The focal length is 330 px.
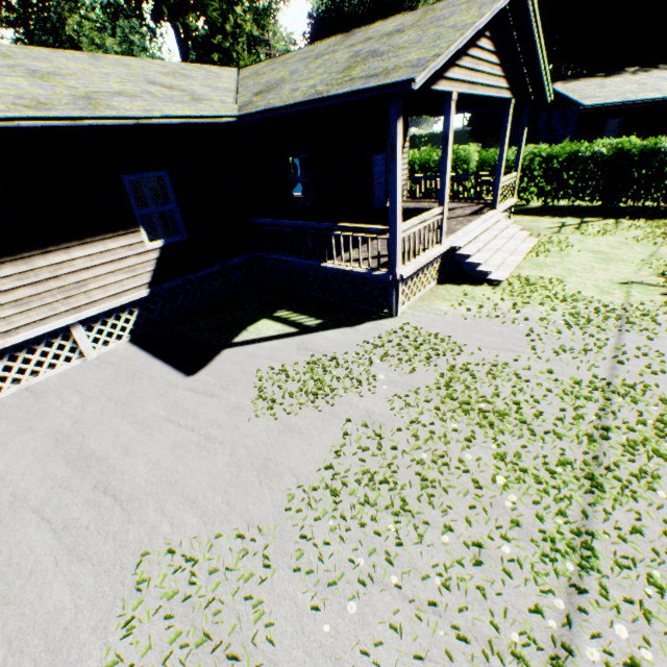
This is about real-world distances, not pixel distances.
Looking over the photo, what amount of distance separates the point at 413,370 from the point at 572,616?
12.0 ft

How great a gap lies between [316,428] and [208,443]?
162 cm

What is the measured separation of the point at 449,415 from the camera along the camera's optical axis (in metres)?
5.05

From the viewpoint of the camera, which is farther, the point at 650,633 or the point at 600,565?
the point at 600,565

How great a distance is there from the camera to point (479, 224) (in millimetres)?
10852

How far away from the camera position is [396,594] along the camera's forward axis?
3123 mm

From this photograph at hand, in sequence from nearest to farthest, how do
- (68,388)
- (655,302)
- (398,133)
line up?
(398,133) < (68,388) < (655,302)

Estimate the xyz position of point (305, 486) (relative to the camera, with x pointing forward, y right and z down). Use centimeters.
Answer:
(421, -35, 193)

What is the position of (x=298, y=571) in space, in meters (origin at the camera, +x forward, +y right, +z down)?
(3.37, -0.35, 2.40)

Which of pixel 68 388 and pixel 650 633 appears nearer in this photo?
pixel 650 633

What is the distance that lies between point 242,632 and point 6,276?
23.3ft

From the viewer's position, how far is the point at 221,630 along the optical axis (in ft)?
9.87

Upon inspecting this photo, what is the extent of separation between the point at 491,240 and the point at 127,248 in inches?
408

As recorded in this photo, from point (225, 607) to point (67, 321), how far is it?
651 cm

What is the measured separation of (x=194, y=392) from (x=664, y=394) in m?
7.57

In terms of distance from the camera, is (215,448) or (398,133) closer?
(215,448)

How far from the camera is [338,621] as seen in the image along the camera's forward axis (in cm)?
298

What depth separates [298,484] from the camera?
4246mm

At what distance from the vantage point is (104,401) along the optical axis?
241 inches

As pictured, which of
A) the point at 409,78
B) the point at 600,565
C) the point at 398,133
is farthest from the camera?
the point at 398,133

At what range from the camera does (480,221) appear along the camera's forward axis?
11.1 meters

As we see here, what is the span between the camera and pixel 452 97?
741cm

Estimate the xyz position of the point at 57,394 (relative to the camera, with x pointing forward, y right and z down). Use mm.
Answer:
(6453, -5334, 1180)
